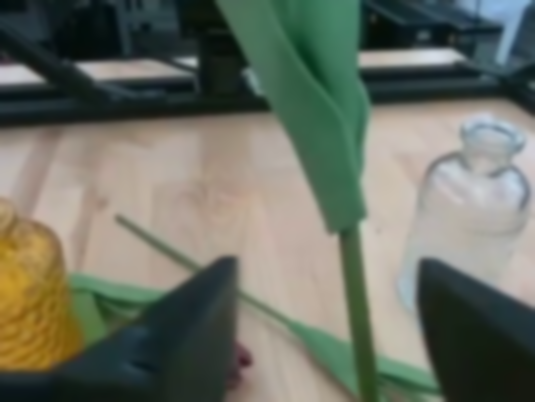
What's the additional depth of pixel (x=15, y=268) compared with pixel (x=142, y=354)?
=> Around 7 inches deeper.
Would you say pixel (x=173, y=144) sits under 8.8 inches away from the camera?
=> no
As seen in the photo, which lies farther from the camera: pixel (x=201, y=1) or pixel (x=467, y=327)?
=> Farther: pixel (x=201, y=1)
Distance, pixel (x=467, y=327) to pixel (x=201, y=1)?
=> 17 inches
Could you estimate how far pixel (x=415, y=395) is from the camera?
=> 10 inches, roughly.
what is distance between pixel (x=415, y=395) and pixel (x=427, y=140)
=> It comes to 12 inches.
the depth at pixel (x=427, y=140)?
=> Approximately 20 inches.
